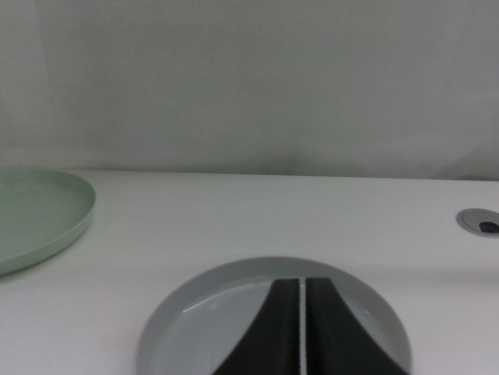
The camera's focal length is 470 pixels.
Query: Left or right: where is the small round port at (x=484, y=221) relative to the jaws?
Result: Right.
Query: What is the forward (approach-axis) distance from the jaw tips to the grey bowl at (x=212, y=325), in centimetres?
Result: ~19.1 cm.
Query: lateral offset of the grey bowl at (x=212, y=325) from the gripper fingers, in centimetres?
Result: 6.1 cm left.
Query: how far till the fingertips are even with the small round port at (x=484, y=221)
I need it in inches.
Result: ~14.6 in.
